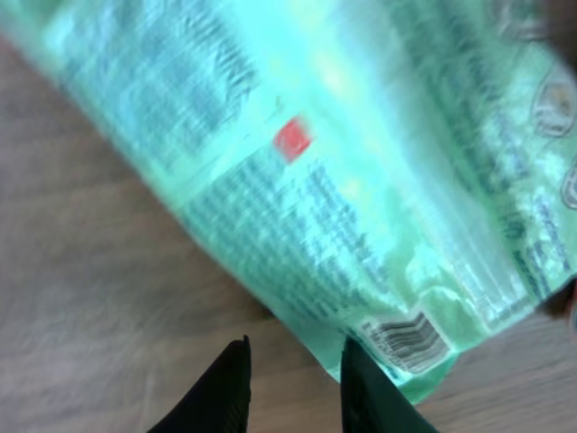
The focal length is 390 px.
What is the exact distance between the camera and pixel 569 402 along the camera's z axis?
144 mm

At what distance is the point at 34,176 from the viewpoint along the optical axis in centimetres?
8.5

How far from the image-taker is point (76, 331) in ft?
0.33

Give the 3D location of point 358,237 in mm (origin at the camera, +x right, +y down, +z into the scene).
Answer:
(15, 5, 83)

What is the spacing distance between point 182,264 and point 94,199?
25 millimetres

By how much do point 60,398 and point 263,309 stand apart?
0.06 metres

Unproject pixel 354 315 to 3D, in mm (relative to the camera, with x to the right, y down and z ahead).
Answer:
(15, 23, 91)

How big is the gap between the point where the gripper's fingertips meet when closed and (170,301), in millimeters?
35

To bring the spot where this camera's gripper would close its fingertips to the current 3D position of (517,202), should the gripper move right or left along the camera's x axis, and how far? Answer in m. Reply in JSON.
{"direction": "right", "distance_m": 0.050}

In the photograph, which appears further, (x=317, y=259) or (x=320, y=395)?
(x=320, y=395)

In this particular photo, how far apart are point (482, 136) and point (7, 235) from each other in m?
0.11

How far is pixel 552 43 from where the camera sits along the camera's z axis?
0.09 meters

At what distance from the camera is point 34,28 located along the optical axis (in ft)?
0.23

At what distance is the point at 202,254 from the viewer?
0.10 m

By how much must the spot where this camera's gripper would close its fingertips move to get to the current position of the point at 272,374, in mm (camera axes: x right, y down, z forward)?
(-6, 12, 20)

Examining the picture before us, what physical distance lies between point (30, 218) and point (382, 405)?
83 millimetres

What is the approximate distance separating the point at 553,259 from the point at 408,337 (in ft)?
0.13

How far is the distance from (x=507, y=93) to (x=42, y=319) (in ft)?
0.39

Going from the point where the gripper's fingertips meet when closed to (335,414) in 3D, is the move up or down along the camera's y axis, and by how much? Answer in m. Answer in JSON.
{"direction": "down", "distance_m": 0.029}

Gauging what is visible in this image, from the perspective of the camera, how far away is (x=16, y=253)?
9.1 cm

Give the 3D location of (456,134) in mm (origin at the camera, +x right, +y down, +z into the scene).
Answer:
(36, -18, 82)

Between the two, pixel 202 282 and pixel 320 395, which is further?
pixel 320 395

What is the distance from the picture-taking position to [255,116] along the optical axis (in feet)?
0.24

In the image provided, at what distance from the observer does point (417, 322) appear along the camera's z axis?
9.2 centimetres
